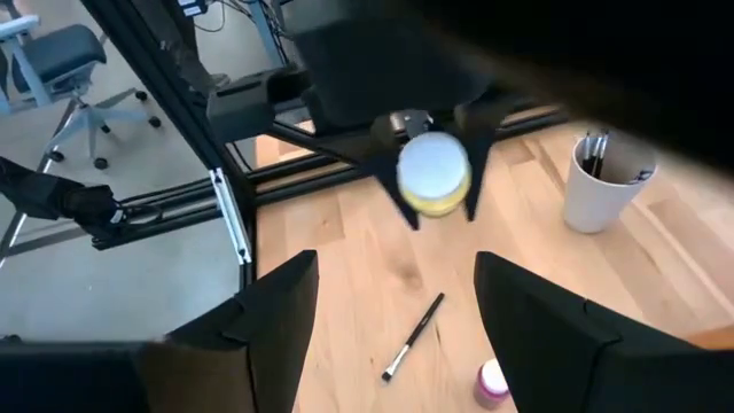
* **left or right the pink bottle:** right
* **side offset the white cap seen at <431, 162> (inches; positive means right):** 0.6
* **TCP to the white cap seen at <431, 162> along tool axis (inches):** 2.0
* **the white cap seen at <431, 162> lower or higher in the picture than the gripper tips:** higher
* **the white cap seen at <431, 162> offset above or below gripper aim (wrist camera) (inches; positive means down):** -0.7
